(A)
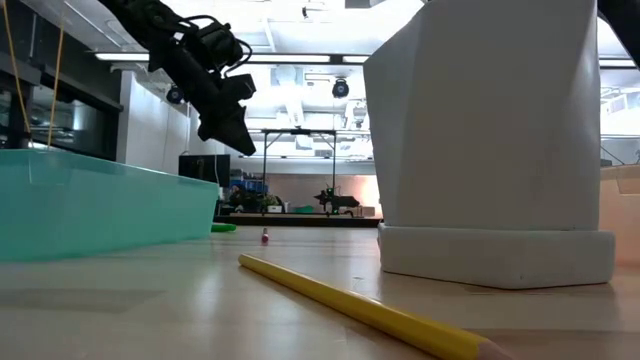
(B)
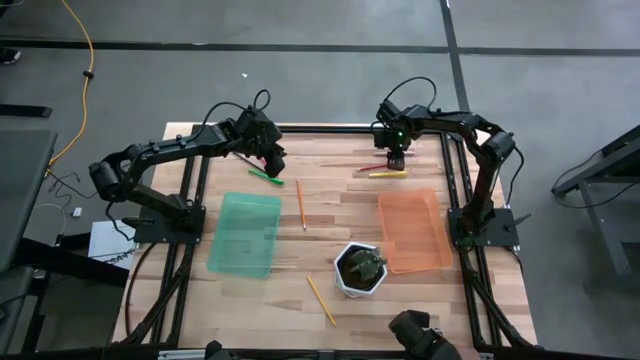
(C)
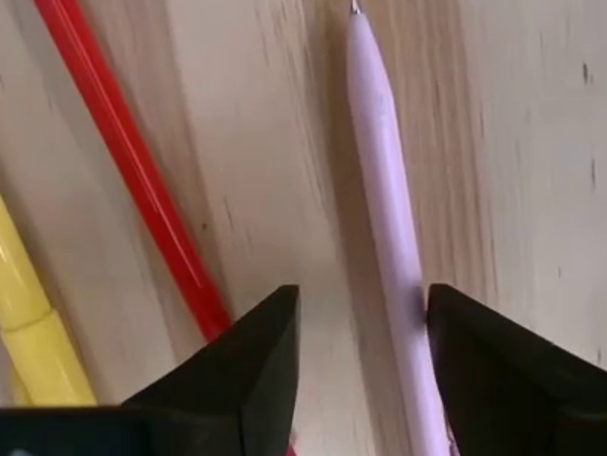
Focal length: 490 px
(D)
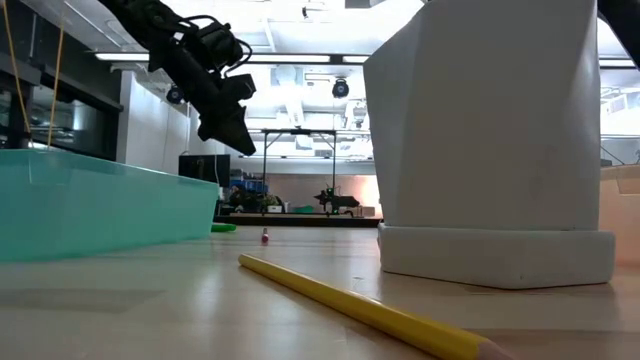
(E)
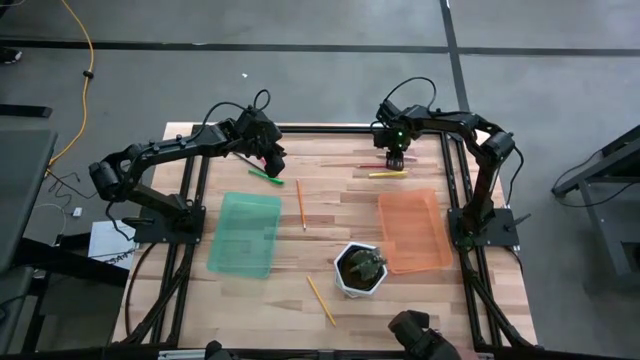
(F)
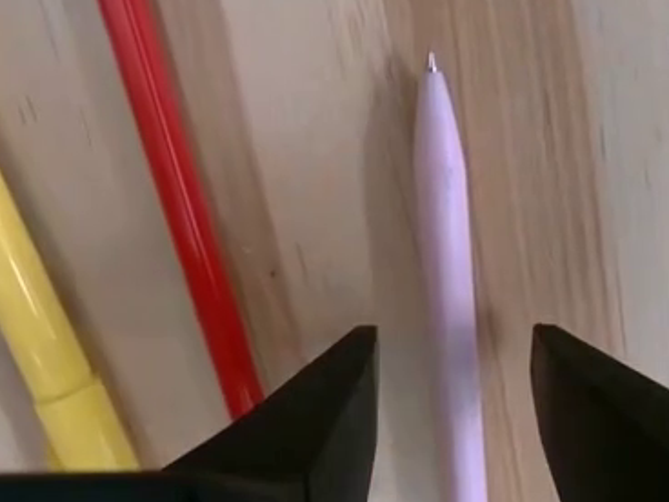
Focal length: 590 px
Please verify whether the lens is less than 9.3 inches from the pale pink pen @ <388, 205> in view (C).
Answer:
yes
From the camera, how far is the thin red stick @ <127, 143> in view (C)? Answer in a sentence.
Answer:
The picture puts the thin red stick @ <127, 143> in view (C) at a depth of 4 inches.
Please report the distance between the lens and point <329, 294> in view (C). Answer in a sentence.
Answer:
The range from the camera to point <329, 294> in view (C) is 5 inches.
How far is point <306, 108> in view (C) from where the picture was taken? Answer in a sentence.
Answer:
Point <306, 108> in view (C) lies at roughly 4 inches from the camera.
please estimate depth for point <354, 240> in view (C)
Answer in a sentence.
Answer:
Point <354, 240> in view (C) appears at a camera distance of 4 inches.
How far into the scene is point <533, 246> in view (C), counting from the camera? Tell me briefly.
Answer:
Point <533, 246> in view (C) sits 5 inches from the camera.
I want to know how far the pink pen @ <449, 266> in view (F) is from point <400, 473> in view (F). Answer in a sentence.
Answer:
The distance from the pink pen @ <449, 266> in view (F) to point <400, 473> in view (F) is 2 inches.
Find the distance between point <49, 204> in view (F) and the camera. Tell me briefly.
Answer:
Point <49, 204> in view (F) is at a depth of 4 inches.
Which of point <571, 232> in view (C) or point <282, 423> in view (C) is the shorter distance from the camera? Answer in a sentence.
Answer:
For point <571, 232> in view (C) versus point <282, 423> in view (C), closer to the camera is point <282, 423> in view (C).
